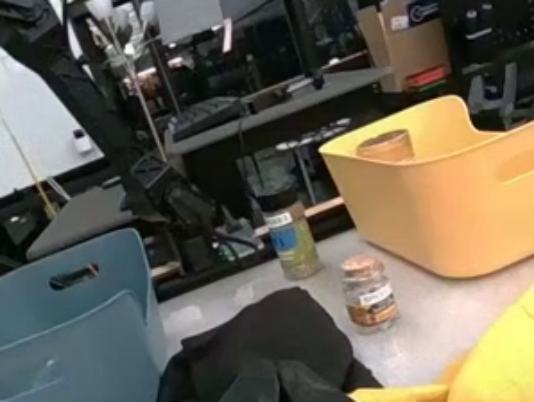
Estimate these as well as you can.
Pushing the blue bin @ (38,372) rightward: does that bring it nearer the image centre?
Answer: yes
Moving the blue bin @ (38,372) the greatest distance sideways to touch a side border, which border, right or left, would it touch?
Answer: right
